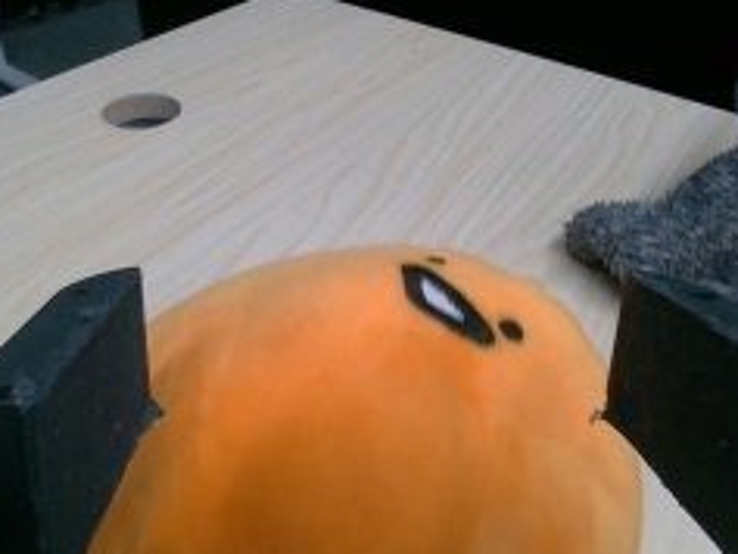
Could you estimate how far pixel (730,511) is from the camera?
7.8 cm.

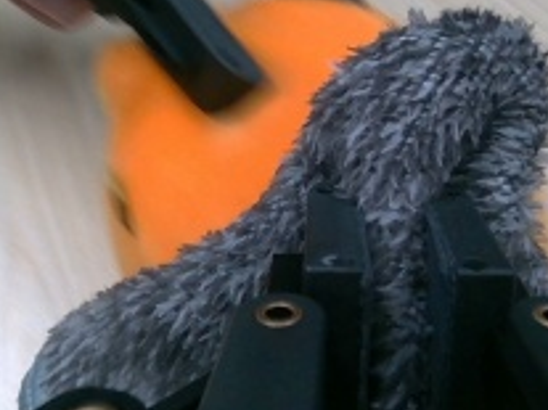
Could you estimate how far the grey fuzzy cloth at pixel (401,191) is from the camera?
8.7 cm.

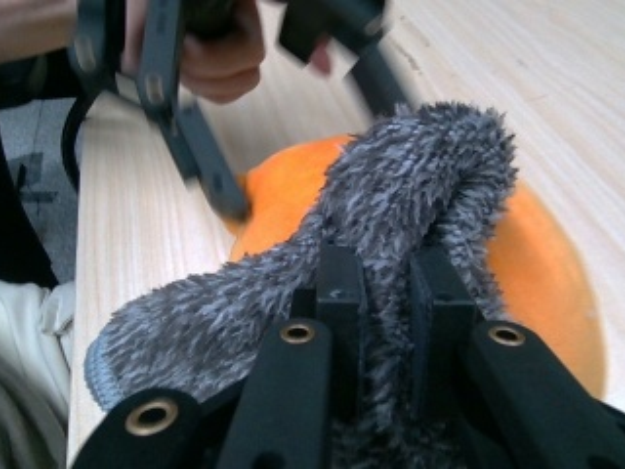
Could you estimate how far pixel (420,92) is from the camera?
31.8 cm.

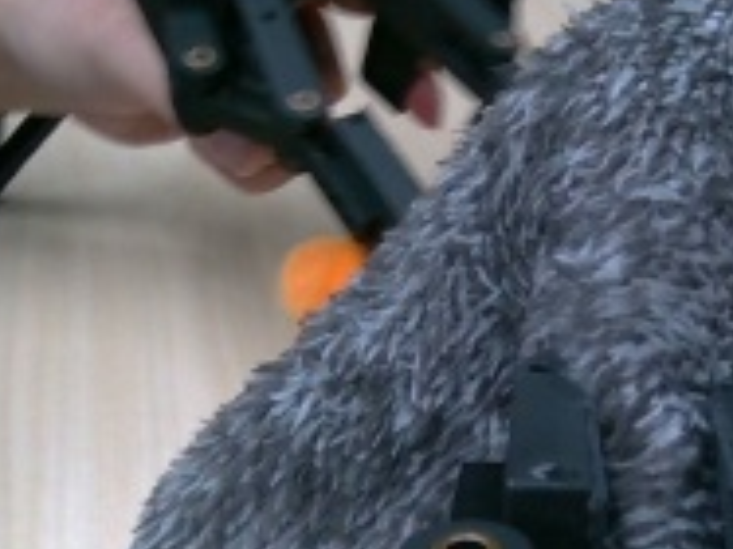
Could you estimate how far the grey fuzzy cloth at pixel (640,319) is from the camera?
8.8 cm.

